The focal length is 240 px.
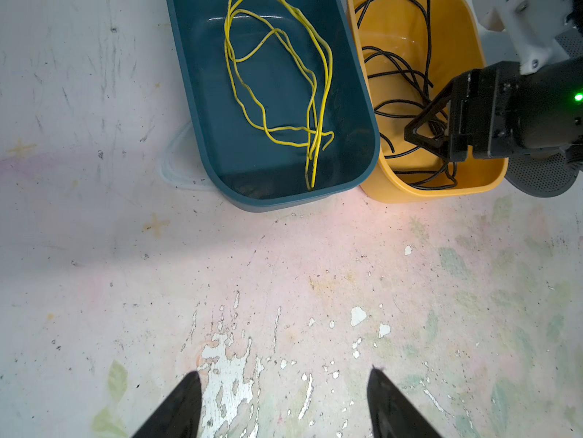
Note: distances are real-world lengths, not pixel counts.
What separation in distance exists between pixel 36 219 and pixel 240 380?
235mm

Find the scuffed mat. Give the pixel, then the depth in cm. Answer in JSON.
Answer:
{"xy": [94, 265], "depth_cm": 21.8}

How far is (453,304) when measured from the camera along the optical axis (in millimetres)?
303

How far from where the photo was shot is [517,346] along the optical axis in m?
0.314

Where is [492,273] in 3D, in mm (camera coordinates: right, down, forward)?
(264, 69, 328)

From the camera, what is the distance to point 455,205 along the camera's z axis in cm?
33.7

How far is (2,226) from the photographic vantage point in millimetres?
208

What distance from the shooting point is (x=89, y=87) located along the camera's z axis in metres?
0.254

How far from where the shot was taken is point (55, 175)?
0.228 m

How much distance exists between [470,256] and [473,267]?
0.043 feet

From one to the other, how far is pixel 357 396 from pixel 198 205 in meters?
0.253

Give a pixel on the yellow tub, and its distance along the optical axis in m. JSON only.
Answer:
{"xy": [431, 194], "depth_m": 0.245}

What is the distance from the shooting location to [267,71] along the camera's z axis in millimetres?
302

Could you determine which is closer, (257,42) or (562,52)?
(562,52)

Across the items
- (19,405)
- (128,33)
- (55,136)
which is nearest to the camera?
(19,405)

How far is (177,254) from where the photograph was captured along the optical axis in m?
0.238

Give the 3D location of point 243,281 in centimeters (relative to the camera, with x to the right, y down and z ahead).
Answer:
(-5.0, 6.2, 24.8)

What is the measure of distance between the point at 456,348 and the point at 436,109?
0.254 meters

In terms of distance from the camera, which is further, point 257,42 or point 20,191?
point 257,42
